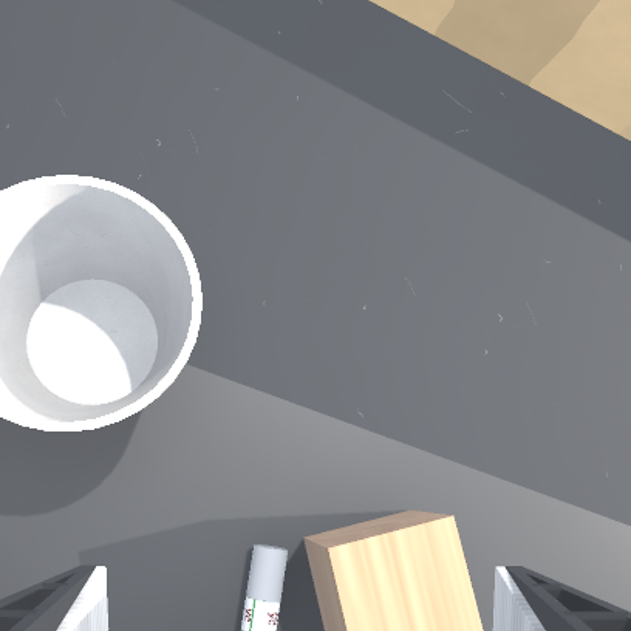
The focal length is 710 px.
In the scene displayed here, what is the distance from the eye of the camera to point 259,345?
31.7cm

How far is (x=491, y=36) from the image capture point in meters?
0.558

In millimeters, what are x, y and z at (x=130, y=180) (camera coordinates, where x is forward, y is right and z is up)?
(323, -84, 61)

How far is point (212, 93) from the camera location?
34.0 centimetres

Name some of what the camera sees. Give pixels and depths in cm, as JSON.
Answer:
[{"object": "cup", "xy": [65, 303], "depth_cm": 30.1}, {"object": "battery", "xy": [262, 611], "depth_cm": 27.9}, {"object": "block", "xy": [395, 596], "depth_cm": 25.6}]

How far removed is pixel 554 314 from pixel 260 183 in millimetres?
154

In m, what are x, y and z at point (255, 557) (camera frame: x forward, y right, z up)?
(0.286, -0.024, -0.099)

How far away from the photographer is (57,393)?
0.292 m

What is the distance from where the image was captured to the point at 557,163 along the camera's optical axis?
0.368m

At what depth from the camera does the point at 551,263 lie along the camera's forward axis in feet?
1.166

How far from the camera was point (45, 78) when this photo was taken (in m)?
0.326

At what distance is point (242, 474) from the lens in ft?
0.995
